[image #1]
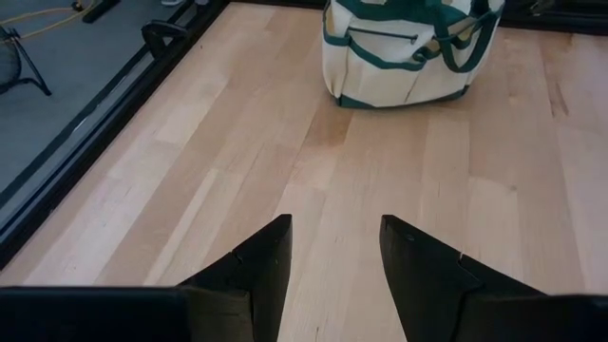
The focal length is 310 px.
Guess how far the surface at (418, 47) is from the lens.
305 millimetres
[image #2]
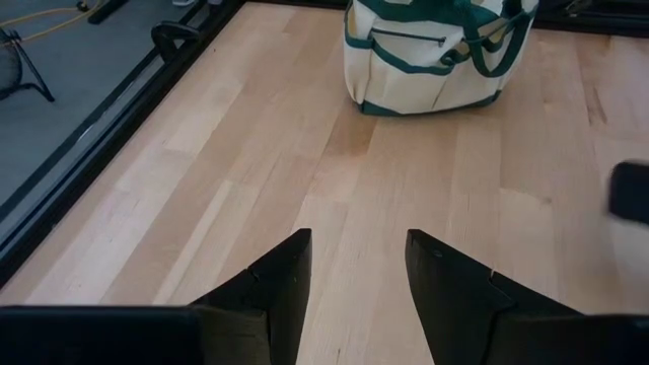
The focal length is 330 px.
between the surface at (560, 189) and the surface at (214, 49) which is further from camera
the surface at (214, 49)
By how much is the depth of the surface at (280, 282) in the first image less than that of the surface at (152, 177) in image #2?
282 millimetres
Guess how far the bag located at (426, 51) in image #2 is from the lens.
311 millimetres
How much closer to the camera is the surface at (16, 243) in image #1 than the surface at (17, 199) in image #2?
1156 millimetres
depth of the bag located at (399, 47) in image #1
311 millimetres
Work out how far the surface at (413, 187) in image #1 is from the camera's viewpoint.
326 millimetres
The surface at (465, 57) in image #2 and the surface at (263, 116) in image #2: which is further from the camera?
the surface at (263, 116) in image #2
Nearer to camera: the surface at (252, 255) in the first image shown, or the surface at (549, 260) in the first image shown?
the surface at (252, 255) in the first image shown
